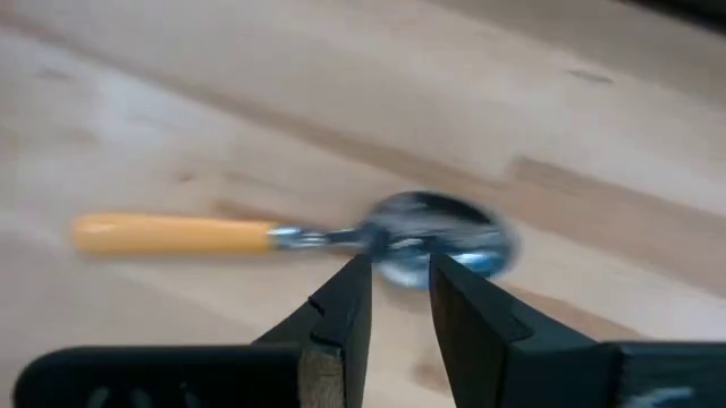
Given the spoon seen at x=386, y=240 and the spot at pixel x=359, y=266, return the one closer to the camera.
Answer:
spot at pixel x=359, y=266
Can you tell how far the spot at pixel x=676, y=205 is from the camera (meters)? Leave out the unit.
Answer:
0.152
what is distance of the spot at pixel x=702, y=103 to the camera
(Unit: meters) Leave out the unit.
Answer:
0.147
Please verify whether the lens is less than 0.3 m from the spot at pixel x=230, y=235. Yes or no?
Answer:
Yes.
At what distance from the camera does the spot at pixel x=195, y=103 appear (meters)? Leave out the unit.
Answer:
0.160
